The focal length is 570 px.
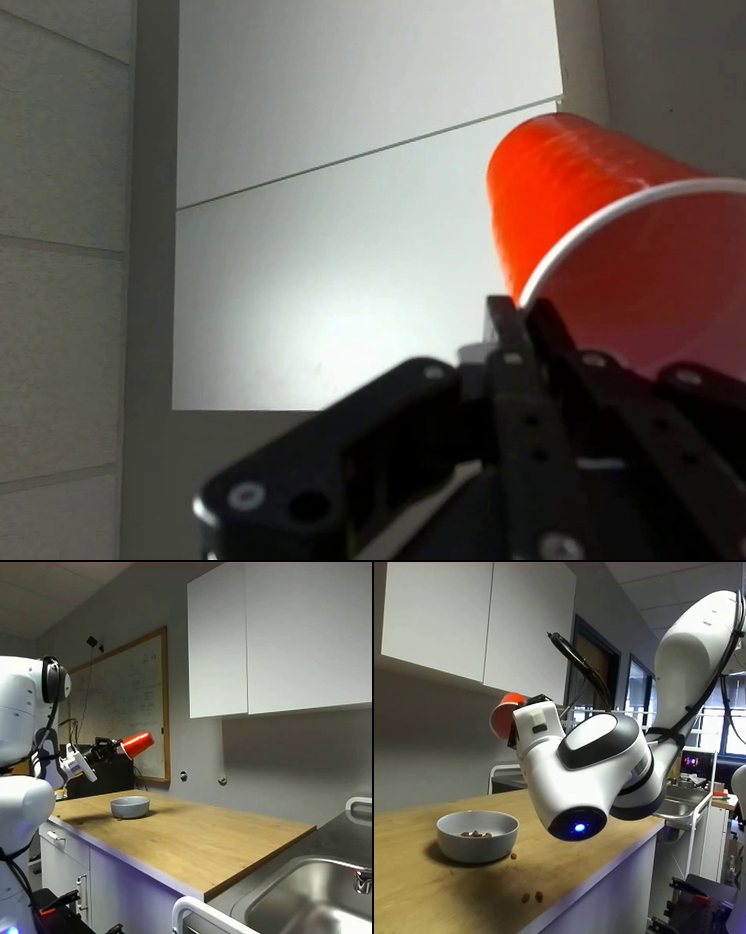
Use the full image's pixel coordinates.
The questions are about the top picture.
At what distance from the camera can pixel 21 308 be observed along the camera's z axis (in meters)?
1.01

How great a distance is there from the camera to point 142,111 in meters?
1.19

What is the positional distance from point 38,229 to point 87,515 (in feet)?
1.71

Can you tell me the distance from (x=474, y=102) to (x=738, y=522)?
1.967 ft

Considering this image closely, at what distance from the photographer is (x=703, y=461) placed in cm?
8.5

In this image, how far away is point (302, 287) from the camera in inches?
30.03

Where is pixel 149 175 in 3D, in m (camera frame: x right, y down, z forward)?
(-0.442, -0.210, 1.162)

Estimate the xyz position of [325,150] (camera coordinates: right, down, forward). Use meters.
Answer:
(-0.063, -0.171, 0.759)

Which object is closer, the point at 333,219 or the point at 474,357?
the point at 474,357

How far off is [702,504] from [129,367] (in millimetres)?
1206

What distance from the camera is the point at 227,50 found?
3.029ft

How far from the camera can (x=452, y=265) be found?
2.031 ft

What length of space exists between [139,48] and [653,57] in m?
1.00

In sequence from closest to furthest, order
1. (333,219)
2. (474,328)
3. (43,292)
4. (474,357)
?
1. (474,357)
2. (474,328)
3. (333,219)
4. (43,292)

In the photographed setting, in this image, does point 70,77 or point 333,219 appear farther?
point 70,77

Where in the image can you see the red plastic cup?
(565,178)

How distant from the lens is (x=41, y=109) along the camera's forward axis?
1.05 m

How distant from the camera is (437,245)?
635mm
